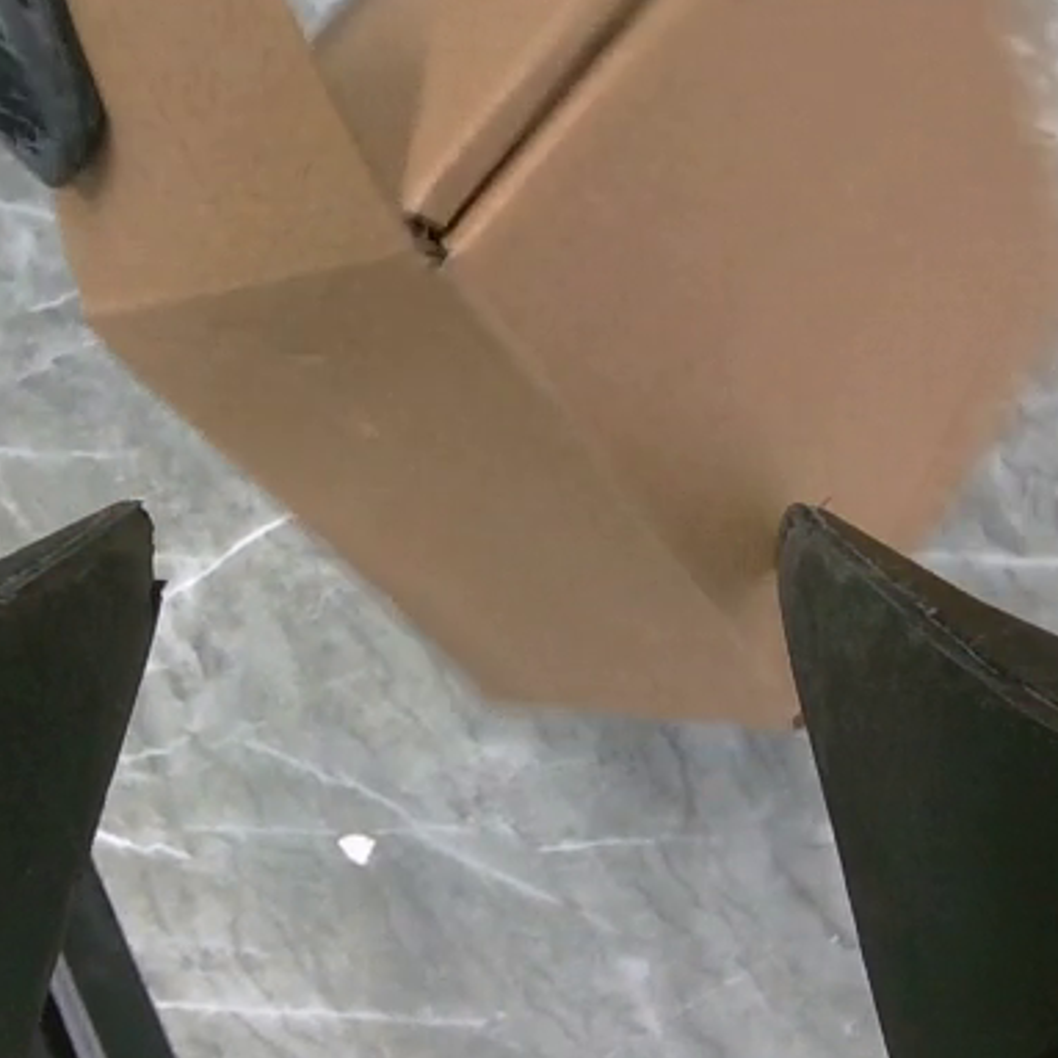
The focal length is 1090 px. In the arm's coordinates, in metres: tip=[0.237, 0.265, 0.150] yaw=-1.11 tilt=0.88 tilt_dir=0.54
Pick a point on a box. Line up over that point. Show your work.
Box: pixel (642, 230)
Where the gripper would land: (462, 531)
Gap right in the picture: about 0.024 m
Gap up in the picture: about 0.036 m
Picture right, in the arm's axes = (cos(yaw), sin(yaw)) = (cos(-1.11), sin(-1.11)) = (0.445, -0.896)
Picture up, in the arm's axes = (-sin(yaw), cos(yaw)) = (0.896, 0.445)
Move = gap right * picture right + gap up * picture up = 0.024 * (0.445, -0.896) + 0.036 * (0.896, 0.445) = (0.043, -0.005) m
Goal = tip + move = (0.237, 0.265) + (0.043, -0.005) = (0.280, 0.260) m
Length of the move = sqrt(0.043^2 + (-0.005)^2) = 0.043 m
Already lined up (within 0.02 m)? 0.043 >= 0.02, so no
